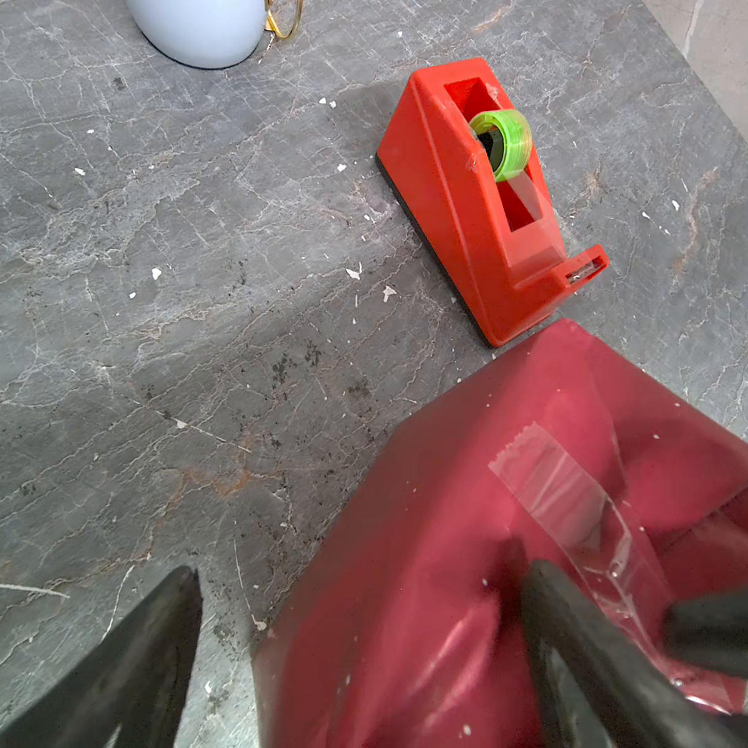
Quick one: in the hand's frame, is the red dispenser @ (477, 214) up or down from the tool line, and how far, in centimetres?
4.7 cm up

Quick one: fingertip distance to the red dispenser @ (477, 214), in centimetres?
approximately 20.5 cm

